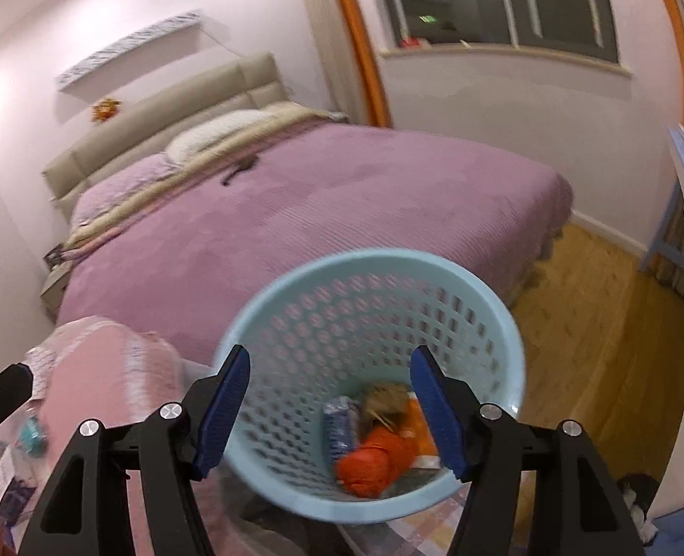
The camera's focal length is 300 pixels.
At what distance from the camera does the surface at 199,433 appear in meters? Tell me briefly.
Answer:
The depth is 0.07 m.
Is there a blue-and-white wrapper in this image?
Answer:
yes
